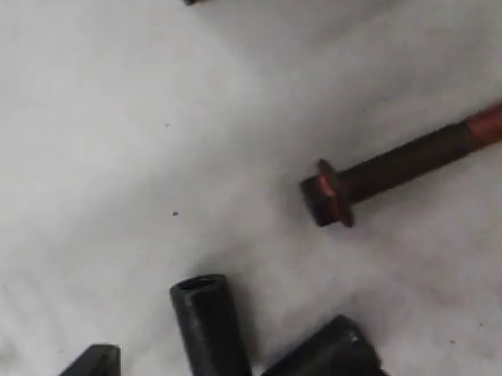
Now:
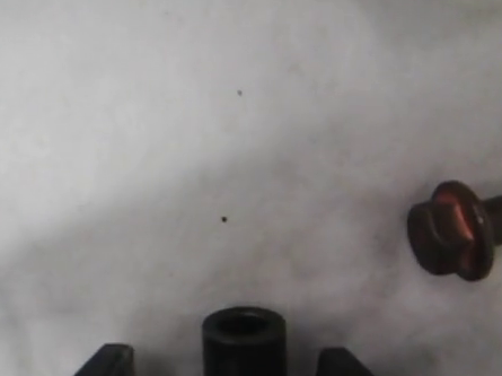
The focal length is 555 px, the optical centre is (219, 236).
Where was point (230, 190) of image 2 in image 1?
[175, 192]
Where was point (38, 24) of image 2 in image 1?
[32, 105]
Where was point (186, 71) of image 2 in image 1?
[130, 116]
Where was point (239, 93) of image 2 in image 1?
[166, 125]
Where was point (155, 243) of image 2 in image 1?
[131, 238]
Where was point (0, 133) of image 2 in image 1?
[20, 180]
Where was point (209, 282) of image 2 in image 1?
[174, 260]
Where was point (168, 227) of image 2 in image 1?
[138, 225]
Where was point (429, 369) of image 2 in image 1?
[352, 305]
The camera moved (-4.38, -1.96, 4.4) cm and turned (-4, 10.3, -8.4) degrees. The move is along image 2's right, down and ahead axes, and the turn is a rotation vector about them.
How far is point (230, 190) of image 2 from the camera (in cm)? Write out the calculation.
In image 1: (175, 192)
Lens distortion: small
Corrected for the turn = (175, 192) rotated by (4, -10.3, 8.4) degrees = (82, 137)
Disparity in x = 82 - 230 = -148 px
Pixels from centre = 82 - 219 = -137 px
Depth = (focal length · move right - pixels from centre · move ahead) / disparity = (555 · (-4.38) - (-137) · 4.4) / (-148) = (-2430.9 - (-602.8)) / (-148) = -1828.1 / (-148) = 12.4 cm
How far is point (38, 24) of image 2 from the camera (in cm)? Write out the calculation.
In image 1: (32, 105)
Lens distortion: small
Corrected for the turn = (32, 105) rotated by (4, -10.3, 8.4) degrees = (-66, 14)
Disparity in x = -66 - 38 = -104 px
Pixels from centre = -66 - 219 = -285 px
Depth = (focal length · move right - pixels from centre · move ahead) / disparity = (555 · (-4.38) - (-285) · 4.4) / (-104) = (-2430.9 - (-1254)) / (-104) = -1176.9 / (-104) = 11.3 cm
